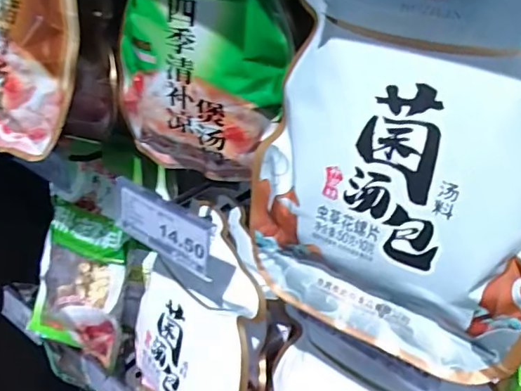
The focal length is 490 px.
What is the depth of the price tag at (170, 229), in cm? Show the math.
Opposite edges: (120, 177), (210, 281)
Real size ≈ 10.8 cm
Apparent size = sqrt((210 - 120)^2 + (281 - 177)^2) = 138 px
Depth = focal length * real size / apparent size = 490 * 10.8 / 138 = 38.3 cm
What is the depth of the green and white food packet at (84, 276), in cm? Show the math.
Opposite edges: (97, 214), (73, 346)
Real size ≈ 14.6 cm
Apparent size = sqrt((97 - 73)^2 + (346 - 214)^2) = 134 px
Depth = focal length * real size / apparent size = 490 * 14.6 / 134 = 53.4 cm
